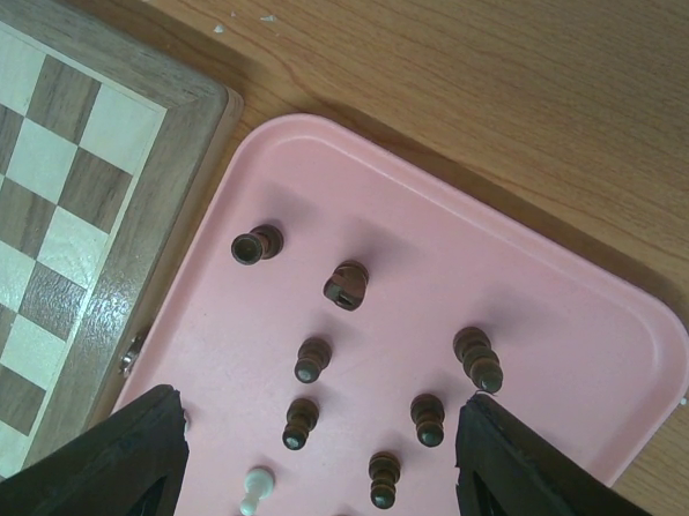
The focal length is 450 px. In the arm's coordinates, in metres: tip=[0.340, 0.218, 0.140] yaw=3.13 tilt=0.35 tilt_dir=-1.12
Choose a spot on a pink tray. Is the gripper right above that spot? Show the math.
Pink tray: pixel (592, 353)
Where the gripper would land: (362, 309)
Error right in the image ≈ 0.102 m
Error up in the image ≈ -0.025 m
Image right, in the arm's axes = (cos(yaw), sin(yaw)) = (cos(3.13), sin(3.13)) = (-1.000, 0.012)
Image up, in the arm's axes = (-sin(yaw), cos(yaw)) = (-0.012, -1.000)
Move = error right * image right + error up * image up = 0.102 * (-1.000, 0.012) + (-0.025) * (-0.012, -1.000) = (-0.102, 0.026) m
New position = tip + move = (0.340, 0.218) + (-0.102, 0.026) = (0.238, 0.244) m
Distance to move = sqrt((-0.102)^2 + 0.026^2) = 0.105 m
Lined up (within 0.02 m)? 0.105 >= 0.02, so no
